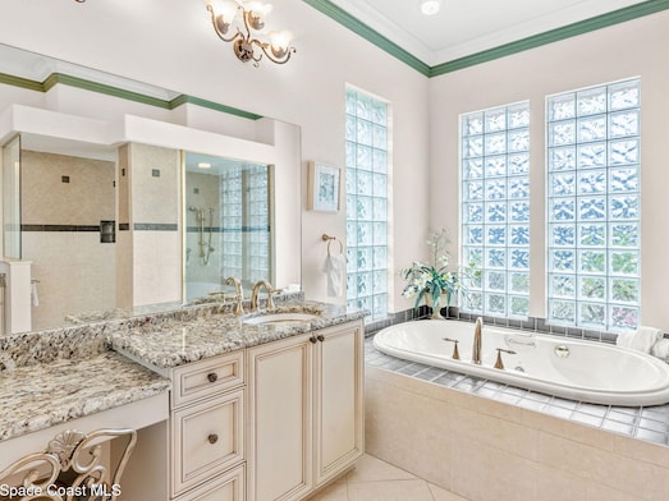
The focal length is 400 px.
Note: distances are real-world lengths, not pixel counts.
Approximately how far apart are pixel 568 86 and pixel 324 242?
2.08 meters

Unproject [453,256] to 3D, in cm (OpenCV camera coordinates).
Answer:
(104, 5, 344)

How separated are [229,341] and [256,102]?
1.39m

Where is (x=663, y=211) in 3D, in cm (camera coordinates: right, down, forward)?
(209, -25, 242)

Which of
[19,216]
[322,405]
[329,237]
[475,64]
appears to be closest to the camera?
[19,216]

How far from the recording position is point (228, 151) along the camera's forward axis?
85.0 inches

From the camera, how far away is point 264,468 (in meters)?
1.65

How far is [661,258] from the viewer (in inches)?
96.2

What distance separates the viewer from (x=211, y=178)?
2.09 metres

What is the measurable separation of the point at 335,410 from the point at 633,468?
4.07ft

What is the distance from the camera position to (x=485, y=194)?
3.26m

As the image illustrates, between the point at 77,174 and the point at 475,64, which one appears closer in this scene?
the point at 77,174

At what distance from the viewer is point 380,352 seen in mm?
2607

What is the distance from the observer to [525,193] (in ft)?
9.92

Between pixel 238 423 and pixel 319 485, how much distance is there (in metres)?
0.62

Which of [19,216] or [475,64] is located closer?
[19,216]

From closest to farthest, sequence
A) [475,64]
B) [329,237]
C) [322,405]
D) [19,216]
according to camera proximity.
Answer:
[19,216] < [322,405] < [329,237] < [475,64]

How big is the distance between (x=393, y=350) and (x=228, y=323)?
112 cm

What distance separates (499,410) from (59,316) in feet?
6.23

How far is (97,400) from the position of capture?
119cm

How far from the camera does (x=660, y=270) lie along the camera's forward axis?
2454 millimetres

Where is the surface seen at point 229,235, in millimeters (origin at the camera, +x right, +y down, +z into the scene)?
(-562, -81, 2203)

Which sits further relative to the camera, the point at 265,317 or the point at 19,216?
the point at 265,317
